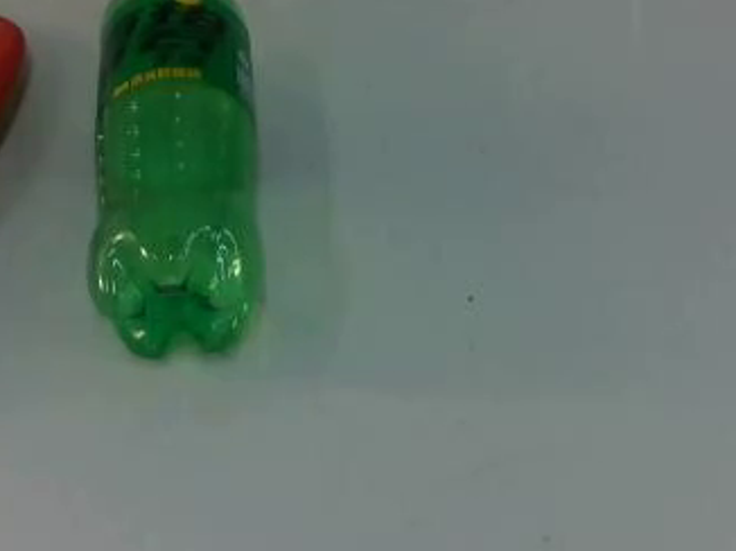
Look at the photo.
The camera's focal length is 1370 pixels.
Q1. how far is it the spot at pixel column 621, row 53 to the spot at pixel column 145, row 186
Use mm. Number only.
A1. 256

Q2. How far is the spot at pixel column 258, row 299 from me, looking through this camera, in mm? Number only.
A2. 535

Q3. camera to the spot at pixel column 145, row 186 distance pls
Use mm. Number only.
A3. 498

